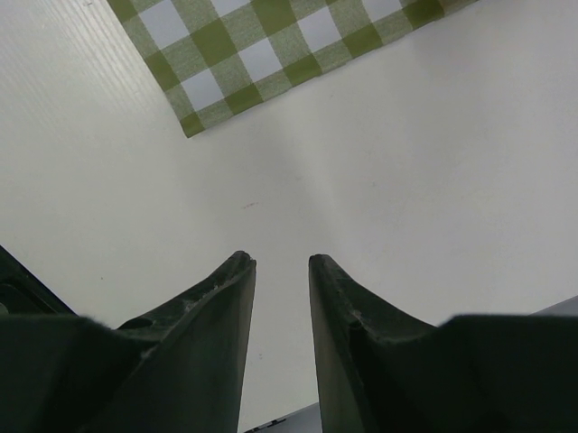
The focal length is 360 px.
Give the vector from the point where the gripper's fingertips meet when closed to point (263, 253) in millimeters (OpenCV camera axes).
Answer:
(-20, 20, 197)

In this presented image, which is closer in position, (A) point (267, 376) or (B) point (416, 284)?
(B) point (416, 284)

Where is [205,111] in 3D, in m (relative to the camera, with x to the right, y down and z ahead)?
(-0.060, -0.076, 0.262)

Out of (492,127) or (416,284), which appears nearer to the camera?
(492,127)

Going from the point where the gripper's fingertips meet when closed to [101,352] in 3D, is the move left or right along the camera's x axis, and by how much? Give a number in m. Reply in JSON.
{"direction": "left", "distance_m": 0.016}

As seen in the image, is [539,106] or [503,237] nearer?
[539,106]

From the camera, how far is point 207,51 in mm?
254

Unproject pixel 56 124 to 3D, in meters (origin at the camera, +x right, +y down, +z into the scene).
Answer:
(-0.176, -0.069, 0.268)

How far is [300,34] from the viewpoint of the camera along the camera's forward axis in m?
0.254

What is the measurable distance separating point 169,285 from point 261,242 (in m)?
0.103

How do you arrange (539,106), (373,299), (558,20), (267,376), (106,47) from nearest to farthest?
(373,299)
(106,47)
(558,20)
(539,106)
(267,376)

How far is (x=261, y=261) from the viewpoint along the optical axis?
1.149ft

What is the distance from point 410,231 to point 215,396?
0.314 meters

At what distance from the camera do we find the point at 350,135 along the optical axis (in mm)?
299

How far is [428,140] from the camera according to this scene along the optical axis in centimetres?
30.9

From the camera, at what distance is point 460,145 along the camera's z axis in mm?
315

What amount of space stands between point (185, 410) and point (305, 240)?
0.286 meters

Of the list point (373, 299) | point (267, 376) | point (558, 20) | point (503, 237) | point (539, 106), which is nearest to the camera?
point (373, 299)

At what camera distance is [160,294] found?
13.99 inches

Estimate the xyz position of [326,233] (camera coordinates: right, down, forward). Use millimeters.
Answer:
(38, 19, 343)

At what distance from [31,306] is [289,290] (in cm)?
25.7

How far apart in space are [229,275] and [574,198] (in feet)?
1.311

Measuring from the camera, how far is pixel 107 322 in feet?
1.197

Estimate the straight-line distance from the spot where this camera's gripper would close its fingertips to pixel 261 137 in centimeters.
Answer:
16.5

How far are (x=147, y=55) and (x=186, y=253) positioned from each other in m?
0.173

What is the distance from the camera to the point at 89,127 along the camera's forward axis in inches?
10.73

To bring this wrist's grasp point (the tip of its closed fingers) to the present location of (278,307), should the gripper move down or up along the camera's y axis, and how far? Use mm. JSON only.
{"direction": "down", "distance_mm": 82}
